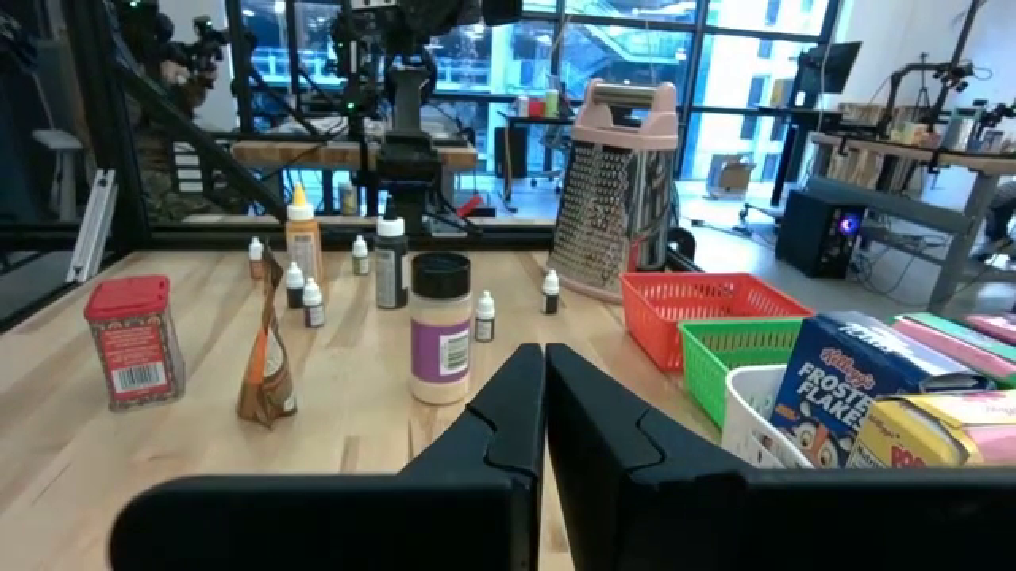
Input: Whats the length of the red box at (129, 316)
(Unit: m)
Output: 0.093m.
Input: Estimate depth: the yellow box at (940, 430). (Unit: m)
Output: 0.186m.
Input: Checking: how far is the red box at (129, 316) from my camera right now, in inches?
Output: 13.8in.
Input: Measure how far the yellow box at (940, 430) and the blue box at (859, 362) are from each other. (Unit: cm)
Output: 6.4cm.
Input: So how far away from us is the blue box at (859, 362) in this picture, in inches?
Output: 9.7in.
